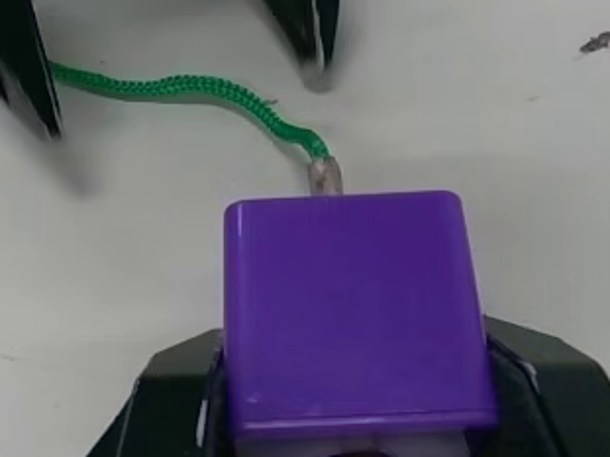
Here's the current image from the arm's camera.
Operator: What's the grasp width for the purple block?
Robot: Probably around 1.1 in.
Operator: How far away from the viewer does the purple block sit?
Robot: 3.3 in or so.
